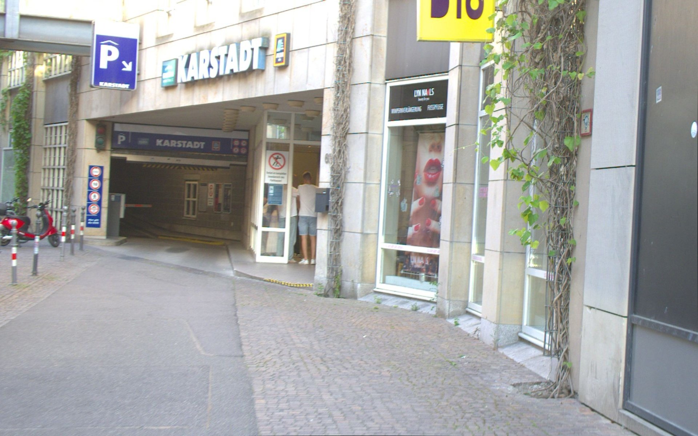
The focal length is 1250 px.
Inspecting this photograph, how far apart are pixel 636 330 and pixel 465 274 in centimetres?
760

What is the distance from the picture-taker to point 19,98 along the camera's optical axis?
136 ft

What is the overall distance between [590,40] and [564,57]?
0.27 m

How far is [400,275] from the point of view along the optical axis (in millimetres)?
18579

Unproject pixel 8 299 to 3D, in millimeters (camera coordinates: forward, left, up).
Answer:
(17141, 4650, -1171)

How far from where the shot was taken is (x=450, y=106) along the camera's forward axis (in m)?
17.3

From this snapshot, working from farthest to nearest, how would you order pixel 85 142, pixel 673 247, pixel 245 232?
1. pixel 245 232
2. pixel 85 142
3. pixel 673 247

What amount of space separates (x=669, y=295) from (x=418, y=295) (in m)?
10.1

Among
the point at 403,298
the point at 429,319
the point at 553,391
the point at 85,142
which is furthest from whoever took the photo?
the point at 85,142

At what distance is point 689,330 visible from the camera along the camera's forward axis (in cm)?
741

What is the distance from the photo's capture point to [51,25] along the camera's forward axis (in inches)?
1145

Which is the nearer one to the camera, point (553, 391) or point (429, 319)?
point (553, 391)

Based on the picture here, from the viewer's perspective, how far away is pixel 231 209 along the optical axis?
37.0 metres

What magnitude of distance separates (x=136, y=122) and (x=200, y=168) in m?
6.86

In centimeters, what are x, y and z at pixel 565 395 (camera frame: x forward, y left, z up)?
(972, -170, -141)

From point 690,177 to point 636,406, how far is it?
64.4 inches

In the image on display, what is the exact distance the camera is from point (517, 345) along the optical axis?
12746mm

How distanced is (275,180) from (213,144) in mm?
8000

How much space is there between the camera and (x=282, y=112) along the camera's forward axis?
25.4 metres

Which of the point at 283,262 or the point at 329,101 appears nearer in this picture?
the point at 329,101

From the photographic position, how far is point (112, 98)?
30870mm

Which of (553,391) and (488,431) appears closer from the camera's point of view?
(488,431)

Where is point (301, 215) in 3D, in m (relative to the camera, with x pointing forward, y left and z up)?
(25.83, 0.94, -0.03)
